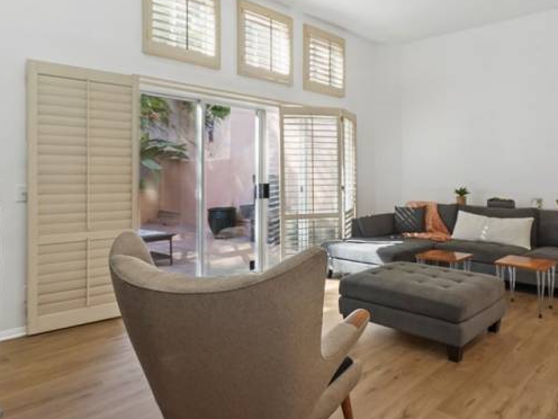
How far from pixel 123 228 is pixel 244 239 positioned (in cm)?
169

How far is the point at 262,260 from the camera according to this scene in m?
5.38

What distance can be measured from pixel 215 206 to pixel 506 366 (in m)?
3.35

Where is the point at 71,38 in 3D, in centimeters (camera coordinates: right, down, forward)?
(-162, -136, 367)

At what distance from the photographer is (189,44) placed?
171 inches

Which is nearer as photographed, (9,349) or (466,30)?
(9,349)

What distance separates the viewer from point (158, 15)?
4.11 meters

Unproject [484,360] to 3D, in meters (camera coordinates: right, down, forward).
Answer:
(1.31, 0.97, 2.66)

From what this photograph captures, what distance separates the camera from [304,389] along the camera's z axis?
1.47 metres

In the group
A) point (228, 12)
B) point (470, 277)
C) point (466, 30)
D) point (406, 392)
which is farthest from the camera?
point (466, 30)

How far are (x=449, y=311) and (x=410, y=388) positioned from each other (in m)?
0.56

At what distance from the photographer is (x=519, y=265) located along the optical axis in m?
3.47

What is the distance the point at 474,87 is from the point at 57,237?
201 inches

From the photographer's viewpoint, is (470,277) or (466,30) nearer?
(470,277)

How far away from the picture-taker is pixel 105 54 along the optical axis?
384 cm

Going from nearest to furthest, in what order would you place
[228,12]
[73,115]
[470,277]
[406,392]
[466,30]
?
[406,392]
[470,277]
[73,115]
[228,12]
[466,30]

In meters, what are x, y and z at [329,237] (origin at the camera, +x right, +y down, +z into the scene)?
(0.64, 0.34, 5.43)

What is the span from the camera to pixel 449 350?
2.72 meters

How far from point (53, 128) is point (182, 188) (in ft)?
4.73

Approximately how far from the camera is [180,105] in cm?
467

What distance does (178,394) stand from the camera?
164 cm

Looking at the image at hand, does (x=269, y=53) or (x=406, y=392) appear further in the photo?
(x=269, y=53)

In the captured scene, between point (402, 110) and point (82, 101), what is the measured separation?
14.7ft
